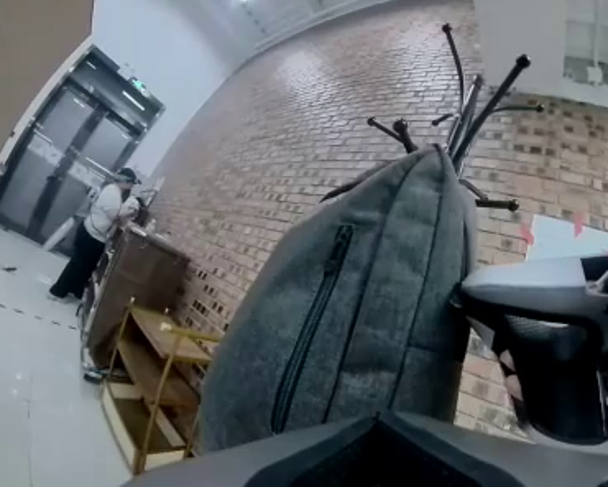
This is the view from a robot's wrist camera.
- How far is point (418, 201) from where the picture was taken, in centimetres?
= 19.0
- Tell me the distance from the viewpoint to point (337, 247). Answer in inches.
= 7.9
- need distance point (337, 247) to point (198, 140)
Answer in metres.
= 3.640
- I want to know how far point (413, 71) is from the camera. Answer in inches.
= 56.5
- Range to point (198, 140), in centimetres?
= 326.7
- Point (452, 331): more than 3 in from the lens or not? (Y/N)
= Y
